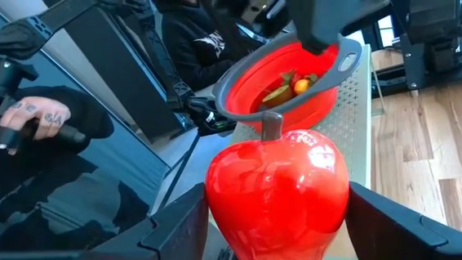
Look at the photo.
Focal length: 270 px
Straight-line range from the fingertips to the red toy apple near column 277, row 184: 2.7 centimeters.
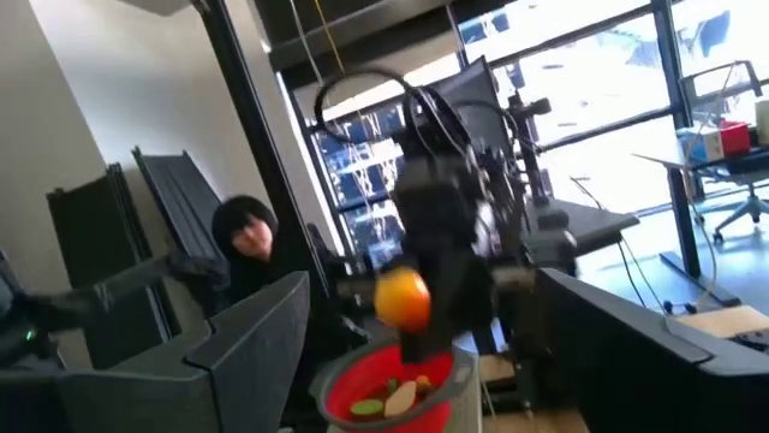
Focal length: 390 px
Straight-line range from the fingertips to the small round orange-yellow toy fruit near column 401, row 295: 11.7 centimeters.
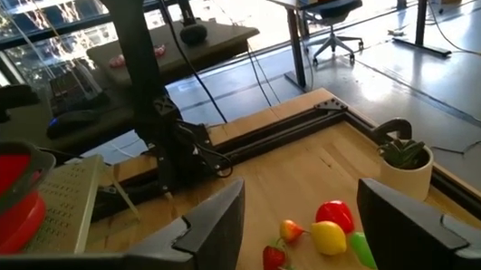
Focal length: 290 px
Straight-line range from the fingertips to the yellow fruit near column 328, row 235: 31.7 centimeters.
